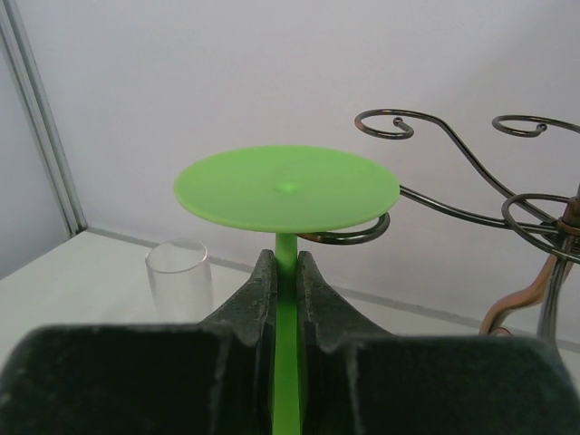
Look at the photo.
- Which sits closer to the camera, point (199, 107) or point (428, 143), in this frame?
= point (428, 143)
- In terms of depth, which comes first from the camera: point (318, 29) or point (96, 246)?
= point (318, 29)
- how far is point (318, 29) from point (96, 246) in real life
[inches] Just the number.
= 22.6
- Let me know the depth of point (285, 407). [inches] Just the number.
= 5.2
